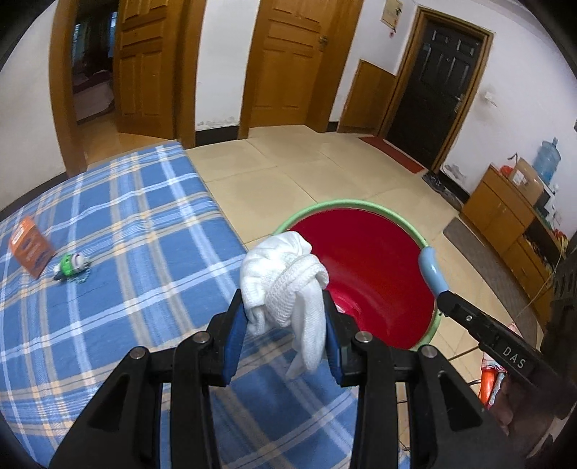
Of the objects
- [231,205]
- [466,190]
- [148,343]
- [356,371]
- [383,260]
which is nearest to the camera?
[356,371]

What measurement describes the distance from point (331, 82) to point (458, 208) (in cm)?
170.5

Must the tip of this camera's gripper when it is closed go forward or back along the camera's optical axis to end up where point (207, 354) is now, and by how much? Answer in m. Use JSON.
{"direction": "back", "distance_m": 0.063}

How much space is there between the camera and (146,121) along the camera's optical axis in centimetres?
139.8

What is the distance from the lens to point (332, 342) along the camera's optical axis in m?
0.077

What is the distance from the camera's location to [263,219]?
1.062 m

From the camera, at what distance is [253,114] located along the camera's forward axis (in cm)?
172.6

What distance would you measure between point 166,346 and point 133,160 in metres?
0.293

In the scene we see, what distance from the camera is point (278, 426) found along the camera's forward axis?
0.373ft

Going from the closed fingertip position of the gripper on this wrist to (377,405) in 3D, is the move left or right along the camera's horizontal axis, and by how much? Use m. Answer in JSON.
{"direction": "right", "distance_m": 0.025}

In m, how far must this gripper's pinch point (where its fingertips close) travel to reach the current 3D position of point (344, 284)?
0.339

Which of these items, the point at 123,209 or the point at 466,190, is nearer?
the point at 123,209

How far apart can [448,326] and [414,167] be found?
183.6 centimetres

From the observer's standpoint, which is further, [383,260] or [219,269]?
[383,260]

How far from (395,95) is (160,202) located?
2897 millimetres

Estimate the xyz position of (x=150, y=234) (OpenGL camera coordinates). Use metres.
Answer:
(-0.140, 0.005, -0.199)

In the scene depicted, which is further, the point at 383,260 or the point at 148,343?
the point at 383,260

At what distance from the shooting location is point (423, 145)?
82.69 inches

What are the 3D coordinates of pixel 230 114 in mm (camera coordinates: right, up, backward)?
(-408, 915, -1408)

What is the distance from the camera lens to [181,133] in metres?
1.296

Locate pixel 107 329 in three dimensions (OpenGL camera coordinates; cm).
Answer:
(-14.8, -7.5, -12.8)

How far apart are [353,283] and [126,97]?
7.152 ft

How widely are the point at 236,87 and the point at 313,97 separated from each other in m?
0.963

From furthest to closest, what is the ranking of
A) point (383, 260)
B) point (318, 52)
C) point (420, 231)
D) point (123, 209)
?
1. point (318, 52)
2. point (420, 231)
3. point (383, 260)
4. point (123, 209)

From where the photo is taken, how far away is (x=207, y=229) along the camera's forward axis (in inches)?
8.53

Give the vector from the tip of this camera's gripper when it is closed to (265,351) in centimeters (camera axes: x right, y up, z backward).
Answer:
(-1.5, -5.0, -2.1)

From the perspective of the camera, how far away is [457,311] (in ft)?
0.445
